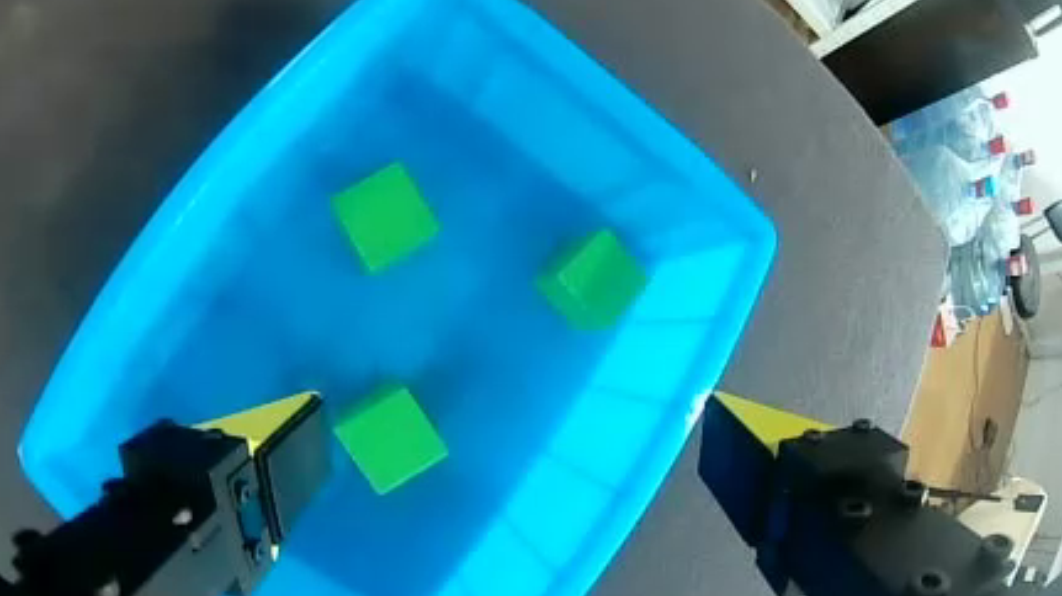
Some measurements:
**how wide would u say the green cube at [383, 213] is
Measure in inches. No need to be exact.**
roughly 1 in

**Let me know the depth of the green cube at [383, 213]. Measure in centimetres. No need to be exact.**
Roughly 17 cm from the viewpoint.

